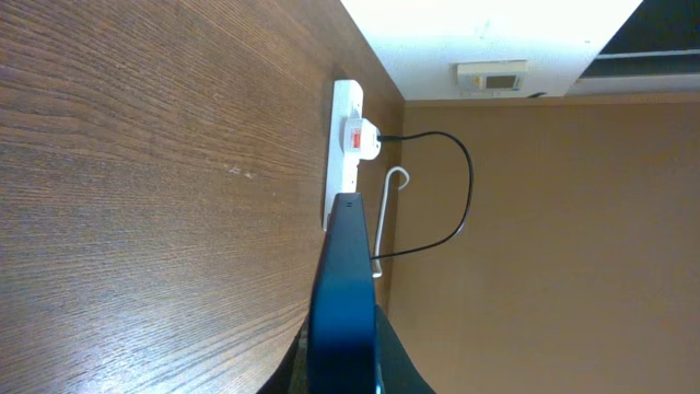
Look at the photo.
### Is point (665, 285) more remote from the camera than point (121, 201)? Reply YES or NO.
YES

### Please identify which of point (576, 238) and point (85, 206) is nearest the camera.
point (85, 206)

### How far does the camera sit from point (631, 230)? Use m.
0.737 meters

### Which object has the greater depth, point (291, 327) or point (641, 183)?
point (641, 183)

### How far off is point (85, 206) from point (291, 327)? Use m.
0.275 meters

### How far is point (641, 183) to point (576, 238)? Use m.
0.169 meters

